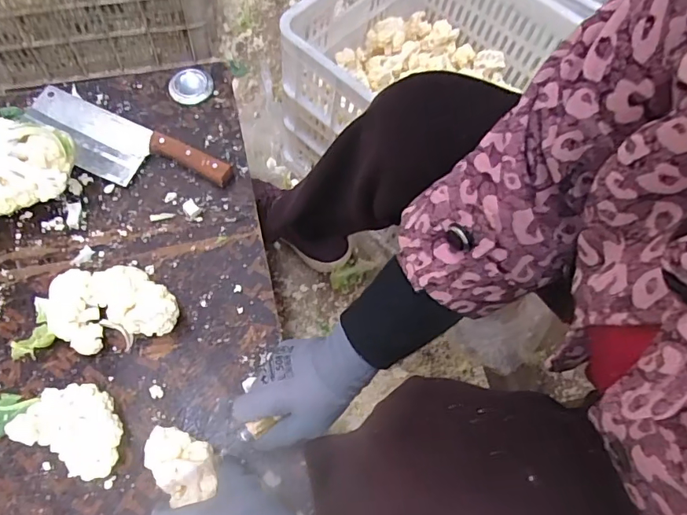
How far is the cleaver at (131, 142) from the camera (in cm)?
67.0
